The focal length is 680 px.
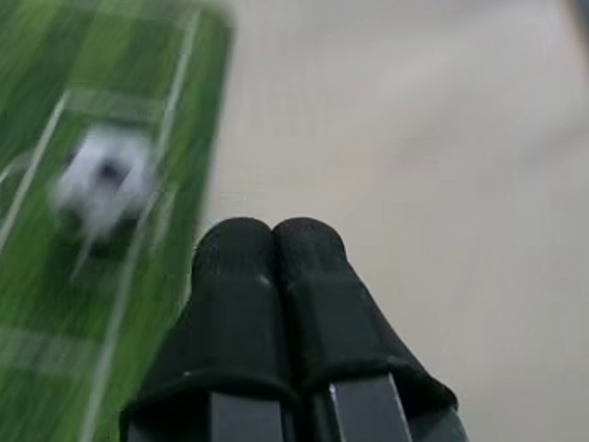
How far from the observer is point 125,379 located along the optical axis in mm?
132

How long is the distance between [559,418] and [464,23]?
0.489 feet

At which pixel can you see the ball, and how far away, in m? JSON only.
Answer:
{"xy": [101, 180], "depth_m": 0.157}

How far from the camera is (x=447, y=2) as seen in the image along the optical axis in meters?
0.252

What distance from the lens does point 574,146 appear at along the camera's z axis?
0.678 ft

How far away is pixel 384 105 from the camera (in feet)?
0.675

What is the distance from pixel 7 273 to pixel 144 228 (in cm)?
3.3

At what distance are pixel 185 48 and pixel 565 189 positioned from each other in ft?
0.388

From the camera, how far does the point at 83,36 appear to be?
0.207 metres

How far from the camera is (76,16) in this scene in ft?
0.701

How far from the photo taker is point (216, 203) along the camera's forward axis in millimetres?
168

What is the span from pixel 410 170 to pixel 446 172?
1.0cm

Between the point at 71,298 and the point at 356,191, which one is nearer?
the point at 71,298

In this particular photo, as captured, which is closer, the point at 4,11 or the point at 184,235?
the point at 184,235

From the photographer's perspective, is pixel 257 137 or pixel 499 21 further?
pixel 499 21

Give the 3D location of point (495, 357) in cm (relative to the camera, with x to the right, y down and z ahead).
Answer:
(4.3, 3.0, 15.1)

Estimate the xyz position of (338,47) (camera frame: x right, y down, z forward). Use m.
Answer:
(0.014, -0.057, 0.223)

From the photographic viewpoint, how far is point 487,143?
0.660 ft
